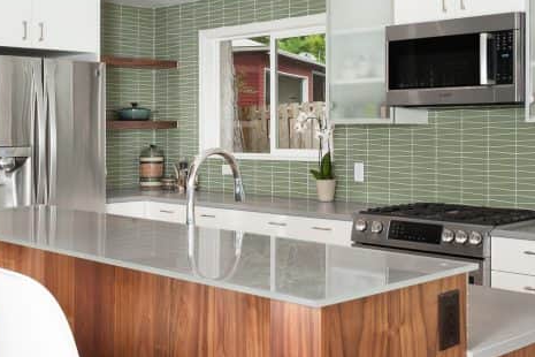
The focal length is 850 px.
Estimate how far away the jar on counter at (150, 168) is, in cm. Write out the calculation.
Endpoints: (152, 143), (152, 188)
Actual span: about 31.7 cm
Span in the image = 188 - 143 = 45 px
Distance from the camera = focal length * actual span / span in the image = 850 * 31.7 / 45 = 598.8 cm
